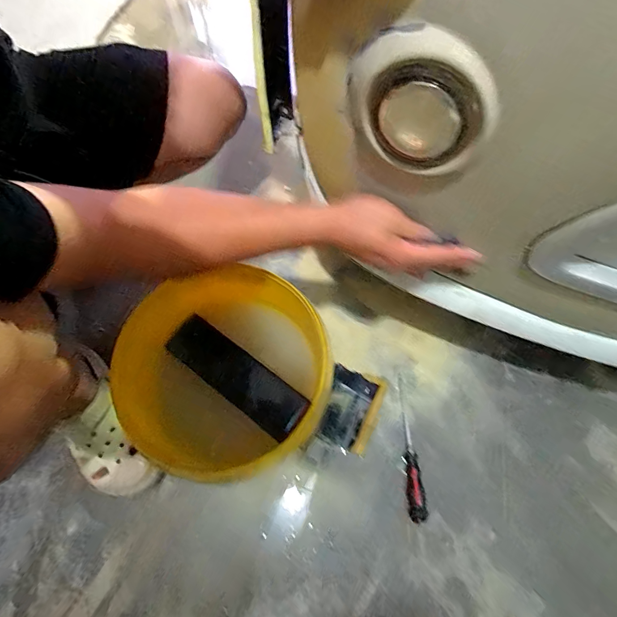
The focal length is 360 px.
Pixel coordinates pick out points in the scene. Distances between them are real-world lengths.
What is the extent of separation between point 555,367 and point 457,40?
617 mm

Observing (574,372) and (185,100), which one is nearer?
(185,100)

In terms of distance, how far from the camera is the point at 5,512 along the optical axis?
0.575 metres

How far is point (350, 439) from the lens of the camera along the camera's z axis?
625 millimetres

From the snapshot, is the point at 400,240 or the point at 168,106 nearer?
the point at 400,240

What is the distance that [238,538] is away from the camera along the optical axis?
57.4 centimetres

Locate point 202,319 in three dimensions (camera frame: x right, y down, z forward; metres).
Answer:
(-0.161, 0.016, 0.539)

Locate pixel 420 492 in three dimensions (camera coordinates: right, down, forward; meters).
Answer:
(0.179, 0.295, 0.579)

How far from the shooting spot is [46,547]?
55.5 centimetres

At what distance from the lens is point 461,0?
0.231 metres

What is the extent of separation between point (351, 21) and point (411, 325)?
1.738 feet

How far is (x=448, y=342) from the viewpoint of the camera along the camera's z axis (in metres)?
0.686

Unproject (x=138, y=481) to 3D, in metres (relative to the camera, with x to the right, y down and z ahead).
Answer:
(-0.267, 0.271, 0.558)

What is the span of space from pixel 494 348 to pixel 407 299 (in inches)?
7.14

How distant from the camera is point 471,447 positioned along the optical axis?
620 mm

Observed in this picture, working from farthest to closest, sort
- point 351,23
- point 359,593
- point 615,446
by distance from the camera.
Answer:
point 615,446 > point 359,593 > point 351,23

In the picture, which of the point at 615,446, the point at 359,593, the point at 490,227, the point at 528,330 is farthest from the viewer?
the point at 615,446

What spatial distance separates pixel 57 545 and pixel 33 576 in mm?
45

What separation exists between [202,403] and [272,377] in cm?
10.2

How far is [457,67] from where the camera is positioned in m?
0.240

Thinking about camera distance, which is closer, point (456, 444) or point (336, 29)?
point (336, 29)

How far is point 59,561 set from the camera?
0.545 meters

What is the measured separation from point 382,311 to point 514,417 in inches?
11.56
